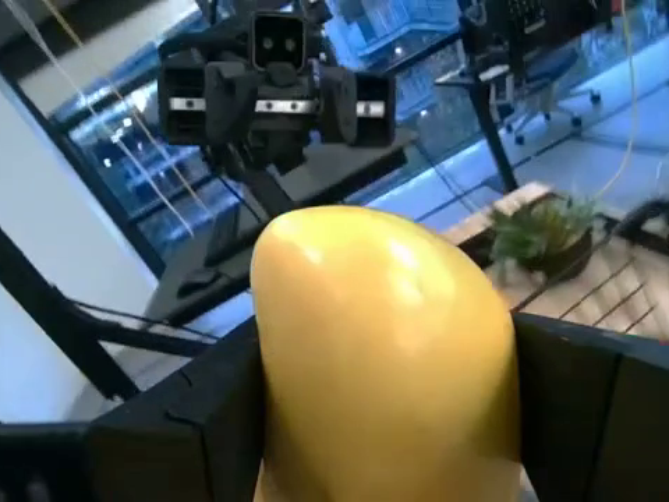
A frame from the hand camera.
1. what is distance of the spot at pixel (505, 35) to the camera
about 7.0 ft
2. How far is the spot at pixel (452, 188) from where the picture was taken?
about 10.6 ft
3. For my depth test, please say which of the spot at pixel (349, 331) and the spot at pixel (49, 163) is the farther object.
the spot at pixel (49, 163)
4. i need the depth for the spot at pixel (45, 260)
about 9.9 ft
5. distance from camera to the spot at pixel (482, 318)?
about 0.3 ft
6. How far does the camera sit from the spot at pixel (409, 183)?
about 12.0 ft
